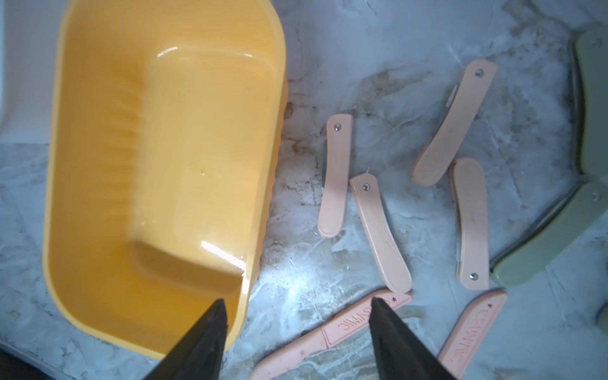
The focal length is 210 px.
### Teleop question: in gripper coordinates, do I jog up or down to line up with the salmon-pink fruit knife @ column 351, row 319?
Down

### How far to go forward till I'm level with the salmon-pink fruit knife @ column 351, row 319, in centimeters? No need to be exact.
Roughly 6 cm

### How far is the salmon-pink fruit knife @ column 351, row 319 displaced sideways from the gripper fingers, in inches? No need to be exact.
Right by 2 in

